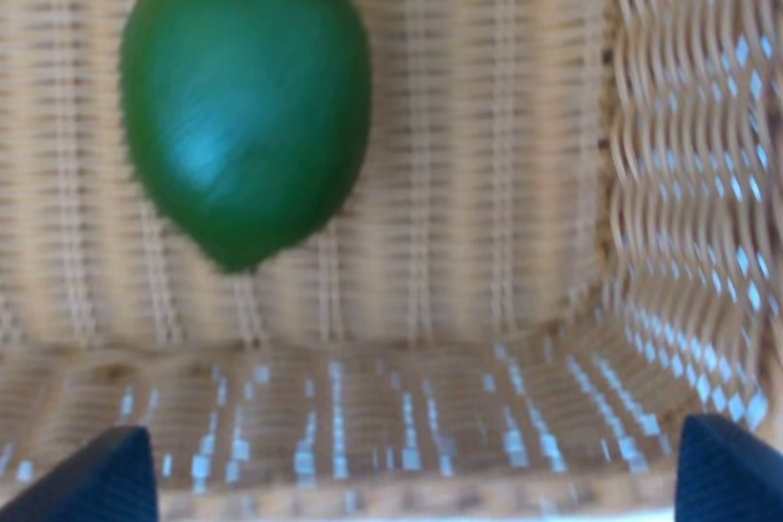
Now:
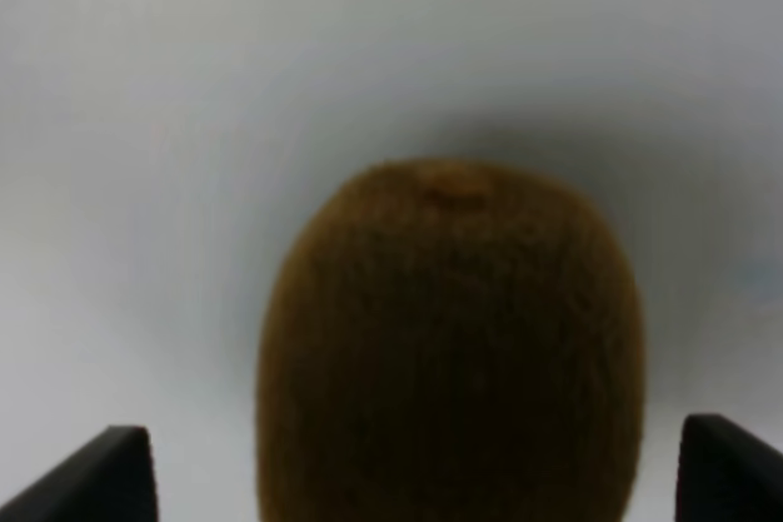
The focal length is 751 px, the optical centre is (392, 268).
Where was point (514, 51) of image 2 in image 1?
out of view
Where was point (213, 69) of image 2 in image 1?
out of view
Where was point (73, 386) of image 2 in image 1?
out of view
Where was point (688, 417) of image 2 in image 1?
on the gripper
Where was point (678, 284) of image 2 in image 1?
out of view
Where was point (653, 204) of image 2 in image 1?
out of view
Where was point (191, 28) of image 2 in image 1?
out of view
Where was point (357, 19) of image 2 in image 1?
out of view
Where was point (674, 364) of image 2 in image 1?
out of view
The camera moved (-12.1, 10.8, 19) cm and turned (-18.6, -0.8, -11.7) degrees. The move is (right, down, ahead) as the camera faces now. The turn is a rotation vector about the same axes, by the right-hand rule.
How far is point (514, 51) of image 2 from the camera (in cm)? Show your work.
Same point in image 1: out of view, so can't triangulate
Estimated depth ≈ 11.9 cm
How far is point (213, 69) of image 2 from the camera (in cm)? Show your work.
Same point in image 1: out of view, so can't triangulate
Estimated depth ≈ 12.2 cm
